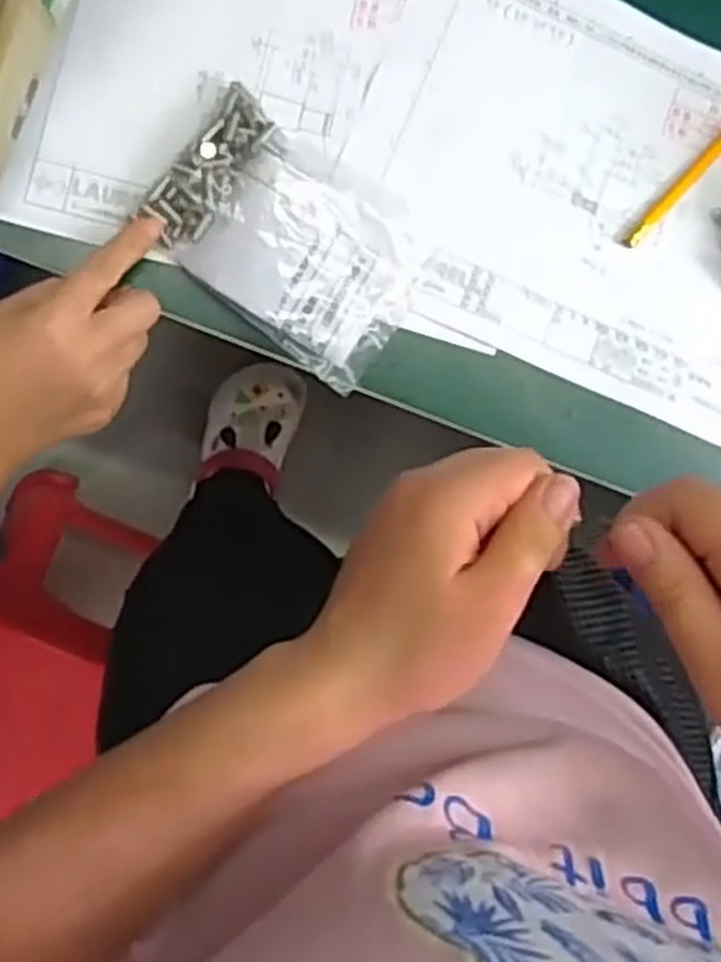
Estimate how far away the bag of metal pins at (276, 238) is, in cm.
49.3
